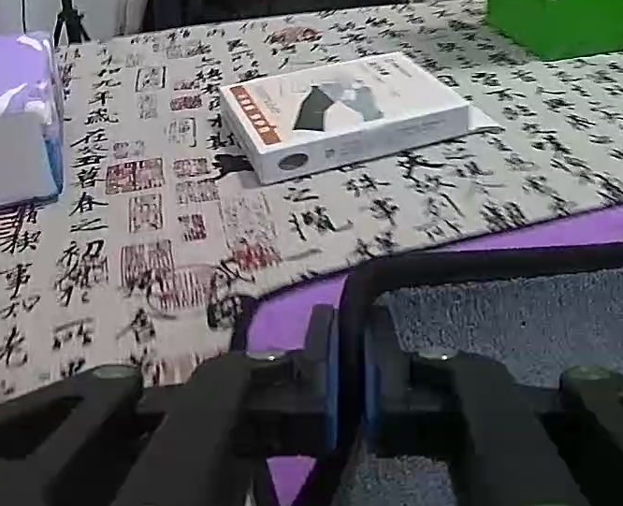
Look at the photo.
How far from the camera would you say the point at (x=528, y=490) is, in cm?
Roughly 6.7 cm from the viewpoint.
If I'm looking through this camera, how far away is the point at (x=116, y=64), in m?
Approximately 0.544 m.
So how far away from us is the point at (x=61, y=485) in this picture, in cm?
The camera is 7.0 cm from the point at (x=61, y=485).
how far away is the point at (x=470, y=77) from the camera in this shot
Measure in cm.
About 48.6 cm.
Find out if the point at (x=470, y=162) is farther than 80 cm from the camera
No.
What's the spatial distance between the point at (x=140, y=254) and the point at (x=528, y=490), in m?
It comes to 0.291 m.
